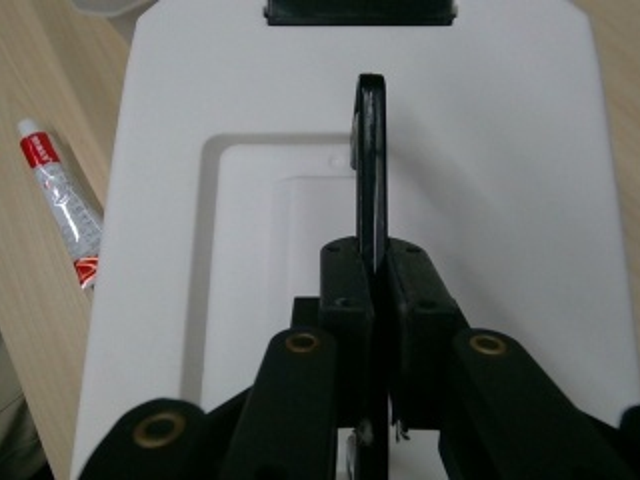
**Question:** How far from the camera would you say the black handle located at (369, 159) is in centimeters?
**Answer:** About 9.9 centimeters.

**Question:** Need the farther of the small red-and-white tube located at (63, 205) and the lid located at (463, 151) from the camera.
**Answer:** The small red-and-white tube.

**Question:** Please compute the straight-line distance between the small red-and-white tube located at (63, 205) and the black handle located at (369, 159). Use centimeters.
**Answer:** About 26.1 centimeters.

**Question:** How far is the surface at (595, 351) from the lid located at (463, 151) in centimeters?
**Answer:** About 7.6 centimeters.

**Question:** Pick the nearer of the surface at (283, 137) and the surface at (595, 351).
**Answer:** The surface at (595, 351).

